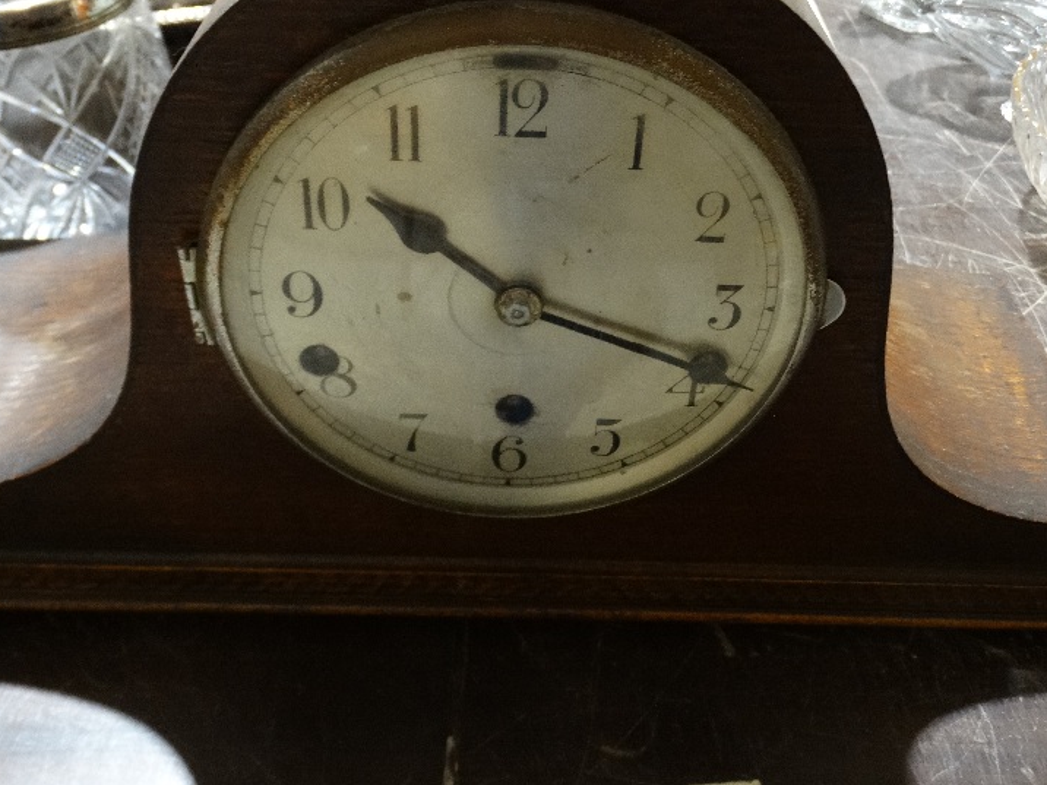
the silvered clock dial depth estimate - 39.6 centimeters
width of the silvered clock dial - 15.3 centimeters
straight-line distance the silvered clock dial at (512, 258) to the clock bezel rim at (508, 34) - 5.9 centimeters
